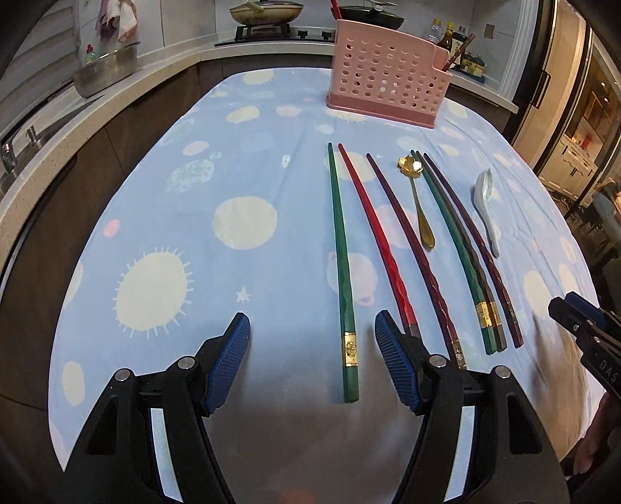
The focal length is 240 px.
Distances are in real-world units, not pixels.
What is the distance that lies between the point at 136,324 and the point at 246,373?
81 millimetres

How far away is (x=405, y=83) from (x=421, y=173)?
0.16 metres

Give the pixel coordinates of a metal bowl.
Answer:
[106, 73]

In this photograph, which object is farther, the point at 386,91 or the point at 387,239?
the point at 386,91

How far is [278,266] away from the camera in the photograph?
154mm

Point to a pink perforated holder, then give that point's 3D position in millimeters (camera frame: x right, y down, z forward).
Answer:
(384,89), at (108, -239, 282)

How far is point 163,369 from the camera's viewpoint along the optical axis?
0.11m

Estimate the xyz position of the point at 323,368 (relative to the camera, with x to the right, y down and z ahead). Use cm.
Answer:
(0.7, 6.4, 12.0)

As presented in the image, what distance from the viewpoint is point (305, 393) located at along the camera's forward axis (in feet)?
0.36

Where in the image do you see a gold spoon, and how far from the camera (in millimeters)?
(419, 205), 201 millimeters

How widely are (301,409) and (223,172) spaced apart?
20.1 cm

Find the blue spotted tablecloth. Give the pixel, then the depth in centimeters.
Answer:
[155,216], 17.1 centimeters

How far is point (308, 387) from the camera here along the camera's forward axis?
0.11m

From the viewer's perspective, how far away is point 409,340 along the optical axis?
0.300ft

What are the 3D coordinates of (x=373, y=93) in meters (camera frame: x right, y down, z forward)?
(0.091, -0.233, 0.287)

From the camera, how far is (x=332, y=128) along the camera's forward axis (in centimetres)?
26.8

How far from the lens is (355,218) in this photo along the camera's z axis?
7.24 inches

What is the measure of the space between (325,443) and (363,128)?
1.070 feet

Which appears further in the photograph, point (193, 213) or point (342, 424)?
point (193, 213)

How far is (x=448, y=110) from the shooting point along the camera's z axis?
402mm

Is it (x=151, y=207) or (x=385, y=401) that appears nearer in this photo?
(x=385, y=401)
